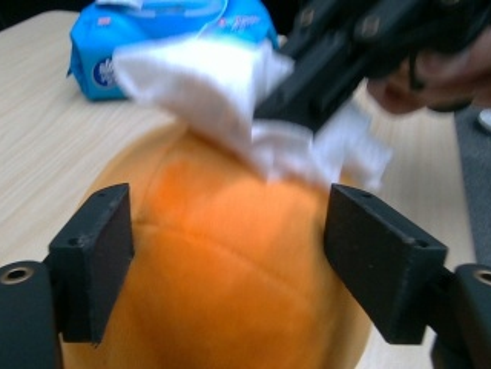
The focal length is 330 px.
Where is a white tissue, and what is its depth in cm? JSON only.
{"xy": [204, 77], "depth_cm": 8.6}
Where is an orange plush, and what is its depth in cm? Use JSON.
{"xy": [237, 300], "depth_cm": 8.4}
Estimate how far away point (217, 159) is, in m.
0.109
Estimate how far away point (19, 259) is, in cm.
20.8
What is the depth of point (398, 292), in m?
0.068
